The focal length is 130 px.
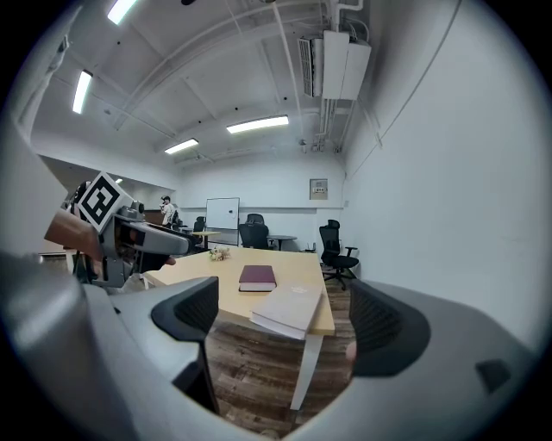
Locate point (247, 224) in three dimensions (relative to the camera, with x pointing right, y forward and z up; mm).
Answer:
(-538, 2051, -108)

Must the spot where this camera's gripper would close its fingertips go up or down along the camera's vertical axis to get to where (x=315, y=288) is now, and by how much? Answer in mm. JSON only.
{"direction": "down", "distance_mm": 229}

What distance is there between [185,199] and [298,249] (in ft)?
14.46

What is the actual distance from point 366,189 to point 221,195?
3.79 meters

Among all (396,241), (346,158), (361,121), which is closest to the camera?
(396,241)

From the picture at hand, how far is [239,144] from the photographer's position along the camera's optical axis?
3.30 m

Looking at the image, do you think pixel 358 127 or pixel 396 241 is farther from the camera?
pixel 358 127

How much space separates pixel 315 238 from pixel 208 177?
3.90 meters

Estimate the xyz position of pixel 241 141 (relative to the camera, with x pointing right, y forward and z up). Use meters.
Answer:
(-1.116, 3.216, 2.105)

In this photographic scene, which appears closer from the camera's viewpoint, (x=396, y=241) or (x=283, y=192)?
(x=396, y=241)

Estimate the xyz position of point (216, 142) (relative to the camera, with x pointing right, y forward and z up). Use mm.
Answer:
(-1848, 3156, 2129)

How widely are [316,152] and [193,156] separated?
13.036ft

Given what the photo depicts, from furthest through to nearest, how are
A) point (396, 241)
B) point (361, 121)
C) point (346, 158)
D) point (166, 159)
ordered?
point (166, 159) → point (346, 158) → point (361, 121) → point (396, 241)

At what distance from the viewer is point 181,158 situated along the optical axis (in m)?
3.81

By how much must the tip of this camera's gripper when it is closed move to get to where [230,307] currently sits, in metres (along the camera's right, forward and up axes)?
(-0.165, 0.268, -0.251)

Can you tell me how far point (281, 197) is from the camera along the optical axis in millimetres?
3387

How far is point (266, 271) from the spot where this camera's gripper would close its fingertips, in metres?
0.57

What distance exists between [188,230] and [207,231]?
23.89 inches

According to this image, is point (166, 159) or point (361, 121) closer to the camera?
point (361, 121)

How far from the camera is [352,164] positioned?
2.46 m

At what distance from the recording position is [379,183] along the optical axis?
1.45 m

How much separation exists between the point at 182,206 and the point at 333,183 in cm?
517.5

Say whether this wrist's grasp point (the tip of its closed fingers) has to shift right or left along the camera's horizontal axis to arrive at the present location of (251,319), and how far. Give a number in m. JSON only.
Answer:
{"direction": "left", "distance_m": 0.080}

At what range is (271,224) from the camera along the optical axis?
350.3 centimetres

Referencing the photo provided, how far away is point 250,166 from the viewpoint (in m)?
3.63

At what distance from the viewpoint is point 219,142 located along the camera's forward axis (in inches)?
124.77

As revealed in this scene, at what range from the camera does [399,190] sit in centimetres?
102.3
